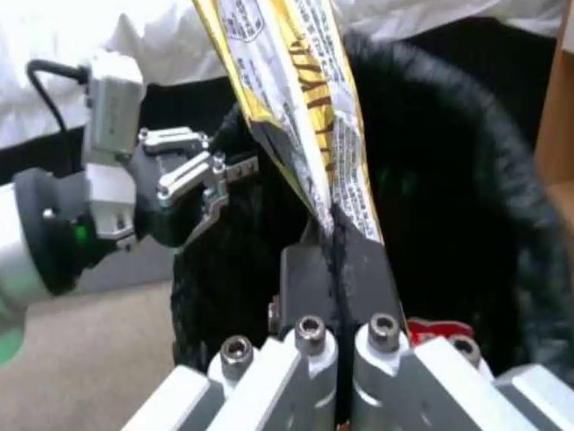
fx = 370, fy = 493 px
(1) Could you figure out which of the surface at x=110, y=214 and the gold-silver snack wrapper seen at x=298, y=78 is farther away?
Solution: The surface at x=110, y=214.
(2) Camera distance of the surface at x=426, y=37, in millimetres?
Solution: 708 mm.
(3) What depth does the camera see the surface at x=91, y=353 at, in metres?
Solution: 0.692 m.
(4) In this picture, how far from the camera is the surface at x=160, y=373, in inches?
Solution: 25.3 in.
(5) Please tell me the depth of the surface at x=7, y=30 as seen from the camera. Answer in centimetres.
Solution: 55.7 cm.
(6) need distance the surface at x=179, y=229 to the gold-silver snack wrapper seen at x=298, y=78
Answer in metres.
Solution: 0.178 m.
